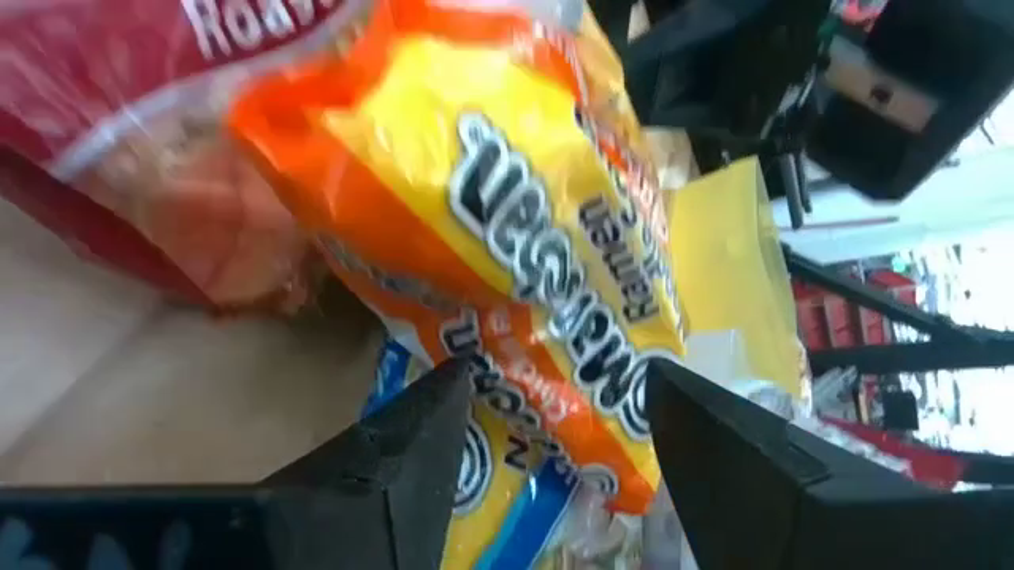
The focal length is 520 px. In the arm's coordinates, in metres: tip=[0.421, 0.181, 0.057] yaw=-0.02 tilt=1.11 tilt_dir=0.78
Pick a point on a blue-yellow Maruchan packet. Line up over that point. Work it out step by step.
Blue-yellow Maruchan packet: pixel (515, 488)
Where the gripper would land: (558, 379)
Error right in the picture ≈ 0.019 m (as if seen from straight overhead; perspective puts the point's pixel left of the landing spot)
Error up in the picture ≈ -0.023 m
Picture right, in the arm's axes = (cos(yaw), sin(yaw)) = (cos(-0.02), sin(-0.02)) = (1.000, -0.020)
Picture up, in the arm's axes = (-sin(yaw), cos(yaw)) = (0.020, 1.000)
Move = error right × picture right + error up × picture up = 0.019 × (1.000, -0.020) + (-0.023) × (0.020, 1.000) = (0.019, -0.023) m
Target = tip + move = (0.421, 0.181) + (0.019, -0.023) = (0.440, 0.158) m
Distance to move = √(0.019² + (-0.023)²) = 0.030 m
Already lined up (within 0.02 m)? 0.030 ≥ 0.02, so no
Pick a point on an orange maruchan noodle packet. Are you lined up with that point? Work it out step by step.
Orange maruchan noodle packet: pixel (472, 200)
Where the gripper would land: (558, 379)
Error right in the picture ≈ -0.044 m
Error up in the picture ≈ 0.019 m
Picture right, in the arm's axes = (cos(yaw), sin(yaw)) = (cos(-0.02), sin(-0.02)) = (1.000, -0.020)
Picture up, in the arm's axes = (-sin(yaw), cos(yaw)) = (0.020, 1.000)
Move = error right × picture right + error up × picture up = -0.044 × (1.000, -0.020) + 0.019 × (0.020, 1.000) = (-0.044, 0.020) m
Target = tip + move = (0.421, 0.181) + (-0.044, 0.020) = (0.377, 0.201) m
Distance to move = √((-0.044)² + 0.020²) = 0.048 m
Lined up (within 0.02 m)? 0.048 ≥ 0.02, so no
